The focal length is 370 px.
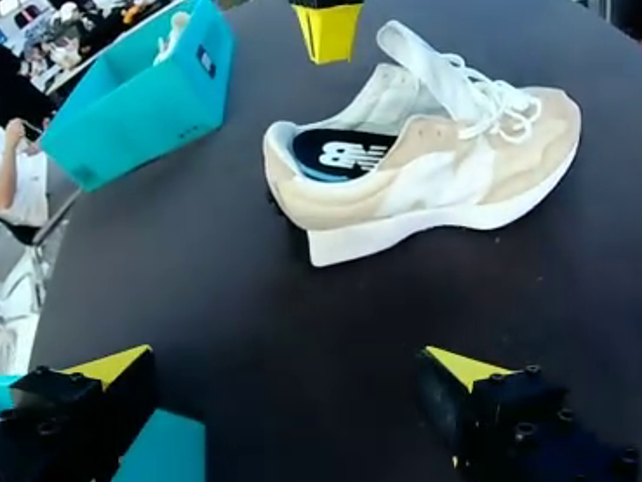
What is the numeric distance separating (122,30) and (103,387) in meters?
2.46

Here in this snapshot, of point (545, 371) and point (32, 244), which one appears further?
point (32, 244)

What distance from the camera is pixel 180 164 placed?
19.77 inches

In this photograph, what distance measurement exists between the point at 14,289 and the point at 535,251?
2.86 m

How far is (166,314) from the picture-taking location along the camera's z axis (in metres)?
0.36

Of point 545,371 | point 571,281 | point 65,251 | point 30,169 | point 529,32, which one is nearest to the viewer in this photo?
point 545,371

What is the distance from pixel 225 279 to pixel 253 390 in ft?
0.39

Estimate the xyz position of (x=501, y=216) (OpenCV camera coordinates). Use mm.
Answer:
(147, -17, 272)

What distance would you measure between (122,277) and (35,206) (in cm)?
126.2

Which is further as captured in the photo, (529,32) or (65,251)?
(65,251)

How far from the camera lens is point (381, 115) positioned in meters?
0.29

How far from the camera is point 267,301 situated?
12.82 inches

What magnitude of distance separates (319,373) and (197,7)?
63.3 cm

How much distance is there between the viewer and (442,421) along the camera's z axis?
0.09 m

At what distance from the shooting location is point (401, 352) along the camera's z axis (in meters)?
0.26

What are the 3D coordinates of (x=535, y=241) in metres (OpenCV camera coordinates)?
(0.177, 0.003, 0.267)

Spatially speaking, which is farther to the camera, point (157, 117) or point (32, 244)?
point (32, 244)

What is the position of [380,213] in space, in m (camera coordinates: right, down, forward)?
(0.045, -0.021, 0.274)

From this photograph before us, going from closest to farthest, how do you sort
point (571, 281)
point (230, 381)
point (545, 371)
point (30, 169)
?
point (545, 371)
point (571, 281)
point (230, 381)
point (30, 169)

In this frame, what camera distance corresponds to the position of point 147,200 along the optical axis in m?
0.48

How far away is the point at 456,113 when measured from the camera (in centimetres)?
22.4

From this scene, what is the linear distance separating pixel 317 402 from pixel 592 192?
0.30 meters

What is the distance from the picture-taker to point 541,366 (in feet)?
0.71
